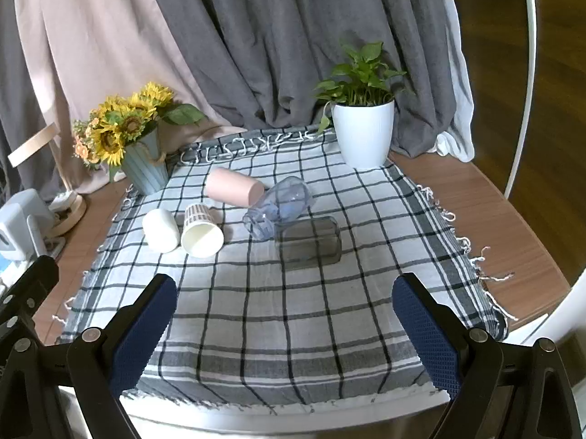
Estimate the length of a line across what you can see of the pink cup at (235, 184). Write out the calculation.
Physical size ≈ 6.4 cm
Edges: (229, 203), (239, 173)
Apparent size = √((239 - 229)² + (203 - 173)²) = 32 px
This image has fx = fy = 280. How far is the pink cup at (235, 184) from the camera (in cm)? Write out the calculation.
Depth = focal length · physical size / apparent size = 280 · 6.4 / 32 = 56.0 cm
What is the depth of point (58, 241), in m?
0.576
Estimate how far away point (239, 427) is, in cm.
28.6
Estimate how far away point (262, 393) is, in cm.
28.5
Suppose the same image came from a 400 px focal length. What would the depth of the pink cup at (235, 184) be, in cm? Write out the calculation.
Depth = focal length · physical size / apparent size = 400 · 6.4 / 32 = 80.0 cm
